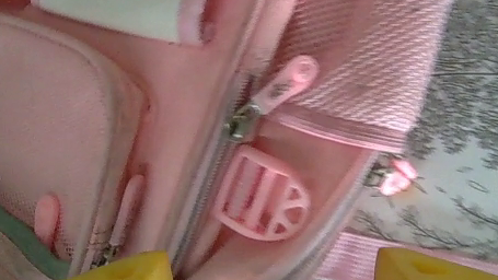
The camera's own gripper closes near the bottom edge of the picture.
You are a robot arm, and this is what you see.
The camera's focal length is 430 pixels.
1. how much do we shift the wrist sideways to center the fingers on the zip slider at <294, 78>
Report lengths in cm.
1.0 cm right
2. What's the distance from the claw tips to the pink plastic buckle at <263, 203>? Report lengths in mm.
77 mm
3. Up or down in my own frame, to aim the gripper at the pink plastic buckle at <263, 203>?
down
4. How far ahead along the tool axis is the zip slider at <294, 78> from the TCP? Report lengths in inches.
3.5 in
